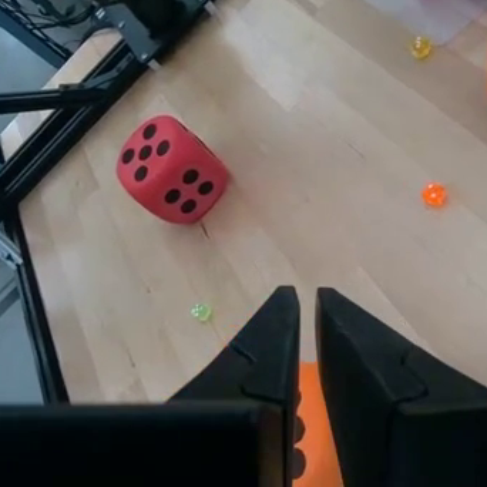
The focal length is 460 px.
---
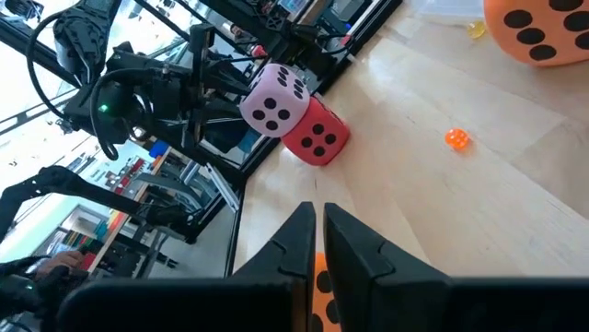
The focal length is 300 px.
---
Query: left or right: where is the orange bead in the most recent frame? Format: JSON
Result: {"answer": "right"}
